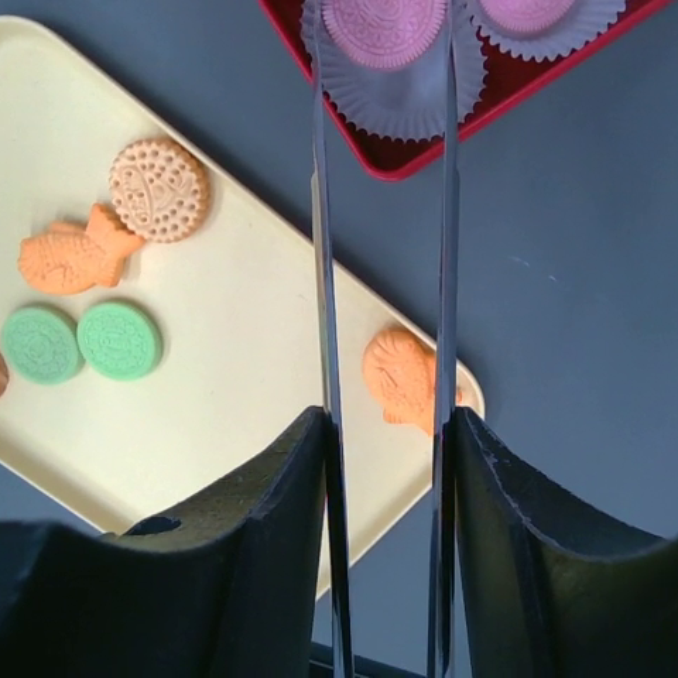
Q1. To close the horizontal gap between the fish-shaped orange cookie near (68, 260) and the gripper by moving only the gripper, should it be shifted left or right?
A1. left

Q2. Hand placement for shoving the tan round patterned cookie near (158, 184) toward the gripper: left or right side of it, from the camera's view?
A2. left

